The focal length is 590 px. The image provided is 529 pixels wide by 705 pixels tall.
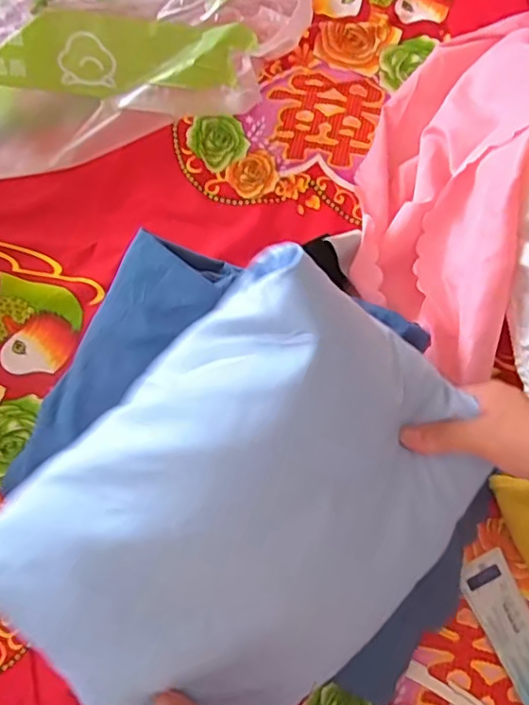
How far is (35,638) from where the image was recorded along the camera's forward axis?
39.7 centimetres

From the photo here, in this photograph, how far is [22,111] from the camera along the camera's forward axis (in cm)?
66.5

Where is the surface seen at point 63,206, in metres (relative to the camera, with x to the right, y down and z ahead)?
(-0.221, -0.162, 0.668)

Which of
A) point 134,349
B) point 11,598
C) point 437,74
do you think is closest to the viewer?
point 11,598

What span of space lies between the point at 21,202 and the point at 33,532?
413 millimetres

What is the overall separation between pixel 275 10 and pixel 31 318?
47.0 cm

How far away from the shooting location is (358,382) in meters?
0.39

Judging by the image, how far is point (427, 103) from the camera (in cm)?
67.6

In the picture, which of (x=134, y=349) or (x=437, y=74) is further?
(x=437, y=74)

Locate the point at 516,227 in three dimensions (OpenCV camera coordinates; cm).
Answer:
(22.5, -11.2, 50.7)

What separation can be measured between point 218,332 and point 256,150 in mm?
375

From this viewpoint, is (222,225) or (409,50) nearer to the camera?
(222,225)

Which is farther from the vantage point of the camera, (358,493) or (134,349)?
(134,349)

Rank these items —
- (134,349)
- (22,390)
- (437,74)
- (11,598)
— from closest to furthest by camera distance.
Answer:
(11,598), (134,349), (22,390), (437,74)

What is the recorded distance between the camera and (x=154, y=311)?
54.6cm

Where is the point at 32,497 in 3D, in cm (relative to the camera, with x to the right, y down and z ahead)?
(-15.2, 9.5, 40.1)

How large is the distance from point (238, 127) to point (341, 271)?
0.23m

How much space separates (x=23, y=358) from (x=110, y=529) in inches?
12.32

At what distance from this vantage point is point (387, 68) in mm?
724

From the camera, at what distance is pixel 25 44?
63.5 centimetres

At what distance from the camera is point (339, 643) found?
1.399ft

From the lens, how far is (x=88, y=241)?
66.4 cm

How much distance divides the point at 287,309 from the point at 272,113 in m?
0.43
